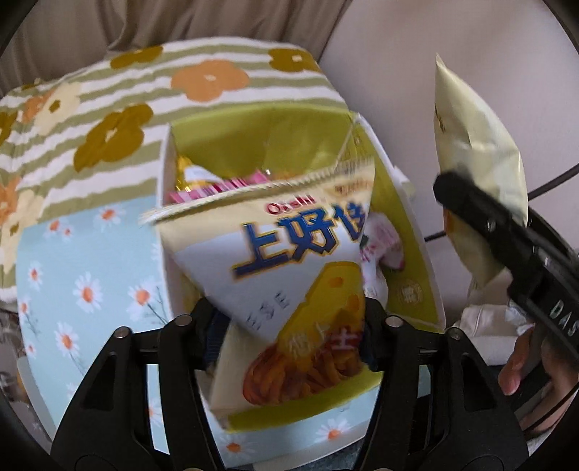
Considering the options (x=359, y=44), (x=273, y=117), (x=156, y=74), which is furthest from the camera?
(x=359, y=44)

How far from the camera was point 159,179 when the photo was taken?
17.6 cm

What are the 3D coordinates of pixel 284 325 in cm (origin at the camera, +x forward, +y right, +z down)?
(7.4, -0.2, 3.7)

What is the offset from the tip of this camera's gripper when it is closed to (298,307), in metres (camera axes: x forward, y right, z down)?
(-0.056, 0.003, -0.005)

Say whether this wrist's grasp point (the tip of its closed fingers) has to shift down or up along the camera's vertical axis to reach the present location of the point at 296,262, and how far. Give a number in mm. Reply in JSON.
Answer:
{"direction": "up", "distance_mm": 21}

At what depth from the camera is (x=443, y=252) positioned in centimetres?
66.9

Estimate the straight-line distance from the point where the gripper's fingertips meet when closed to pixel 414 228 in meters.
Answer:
0.168

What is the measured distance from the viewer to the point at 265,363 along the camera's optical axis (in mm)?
82

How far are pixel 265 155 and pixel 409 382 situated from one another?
306mm

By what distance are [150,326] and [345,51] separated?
50.54 inches

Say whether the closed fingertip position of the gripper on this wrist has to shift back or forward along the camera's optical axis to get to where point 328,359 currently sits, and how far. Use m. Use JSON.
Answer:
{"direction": "back", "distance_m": 0.050}

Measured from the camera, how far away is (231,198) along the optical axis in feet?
0.268

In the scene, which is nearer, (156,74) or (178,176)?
(178,176)

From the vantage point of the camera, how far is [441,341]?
62mm

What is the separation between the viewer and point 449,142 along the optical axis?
0.260ft

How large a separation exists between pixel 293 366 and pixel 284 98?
0.782m

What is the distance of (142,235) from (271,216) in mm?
271

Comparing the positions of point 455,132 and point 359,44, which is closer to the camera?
point 455,132

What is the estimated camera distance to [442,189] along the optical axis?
0.280 ft

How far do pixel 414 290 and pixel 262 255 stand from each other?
0.745ft

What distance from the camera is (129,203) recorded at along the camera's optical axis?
282 millimetres

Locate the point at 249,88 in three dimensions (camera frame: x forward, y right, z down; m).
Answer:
(0.681, -0.142, -0.470)

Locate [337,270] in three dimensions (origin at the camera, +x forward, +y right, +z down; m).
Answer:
(0.079, 0.018, 0.018)

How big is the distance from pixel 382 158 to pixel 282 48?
98.5 centimetres

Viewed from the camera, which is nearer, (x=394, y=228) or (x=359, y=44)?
(x=394, y=228)

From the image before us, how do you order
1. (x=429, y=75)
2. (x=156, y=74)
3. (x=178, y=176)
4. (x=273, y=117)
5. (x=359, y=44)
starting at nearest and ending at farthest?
(x=178, y=176), (x=273, y=117), (x=429, y=75), (x=156, y=74), (x=359, y=44)

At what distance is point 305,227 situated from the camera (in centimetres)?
8.1
